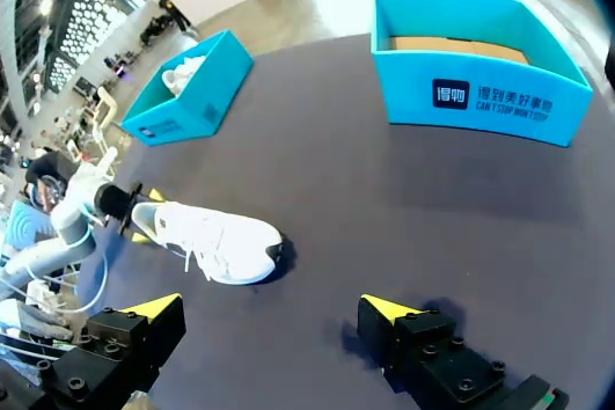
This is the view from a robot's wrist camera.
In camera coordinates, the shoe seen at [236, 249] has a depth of 31.6 cm.
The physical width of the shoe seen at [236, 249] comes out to 8.7 cm.
